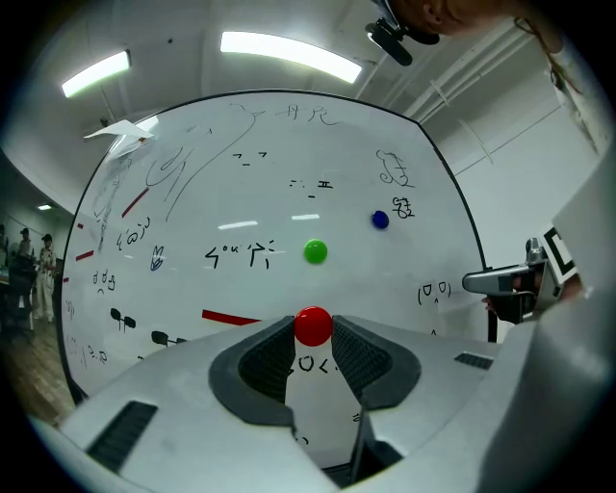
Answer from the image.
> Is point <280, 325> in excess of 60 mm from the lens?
yes
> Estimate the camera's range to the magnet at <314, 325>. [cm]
10.9 cm
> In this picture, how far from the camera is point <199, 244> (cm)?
16.8 cm
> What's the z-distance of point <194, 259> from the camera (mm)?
162 mm
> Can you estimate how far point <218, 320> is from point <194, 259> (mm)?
84 mm
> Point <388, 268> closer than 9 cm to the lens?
no
